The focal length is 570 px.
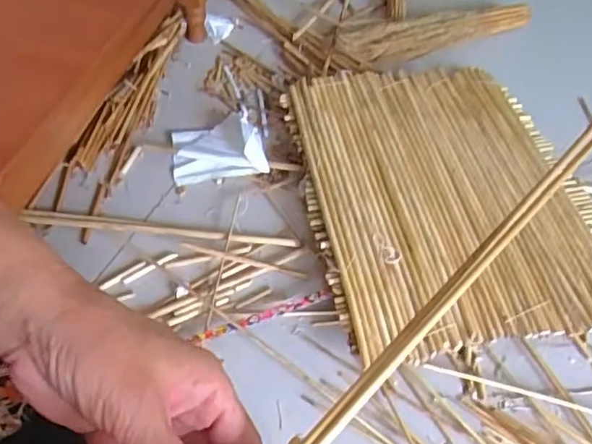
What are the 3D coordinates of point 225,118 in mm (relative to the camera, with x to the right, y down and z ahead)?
(-113, -165, 924)

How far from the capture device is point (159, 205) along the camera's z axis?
85.7cm

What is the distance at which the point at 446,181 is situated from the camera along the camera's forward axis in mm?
860

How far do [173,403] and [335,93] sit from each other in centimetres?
72.5

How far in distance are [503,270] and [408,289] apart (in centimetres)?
13.6

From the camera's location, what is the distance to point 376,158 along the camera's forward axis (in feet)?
2.858

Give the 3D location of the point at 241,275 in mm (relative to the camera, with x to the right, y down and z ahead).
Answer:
(-75, 73, 790)

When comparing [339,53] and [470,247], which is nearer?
[470,247]

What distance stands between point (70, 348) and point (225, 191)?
62.1 centimetres

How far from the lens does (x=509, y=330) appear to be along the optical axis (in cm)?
73.4

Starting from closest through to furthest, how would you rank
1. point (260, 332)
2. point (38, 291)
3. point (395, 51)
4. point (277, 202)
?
point (38, 291) < point (260, 332) < point (277, 202) < point (395, 51)

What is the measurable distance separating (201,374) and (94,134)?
2.239 feet

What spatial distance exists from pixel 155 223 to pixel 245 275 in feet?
0.508

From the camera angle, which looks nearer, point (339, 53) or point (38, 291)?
point (38, 291)

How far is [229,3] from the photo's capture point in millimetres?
1062

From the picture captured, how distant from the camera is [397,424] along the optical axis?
705mm

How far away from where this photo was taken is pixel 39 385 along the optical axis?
0.265m

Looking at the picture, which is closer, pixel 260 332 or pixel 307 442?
pixel 307 442

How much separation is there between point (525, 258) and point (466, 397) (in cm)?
20.6

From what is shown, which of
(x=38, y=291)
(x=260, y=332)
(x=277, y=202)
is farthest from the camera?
(x=277, y=202)

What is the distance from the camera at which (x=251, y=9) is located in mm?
1062

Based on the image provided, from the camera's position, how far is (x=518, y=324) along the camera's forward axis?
2.412 ft

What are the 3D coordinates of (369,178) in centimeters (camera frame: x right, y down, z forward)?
(10.9, -6.4, 85.2)
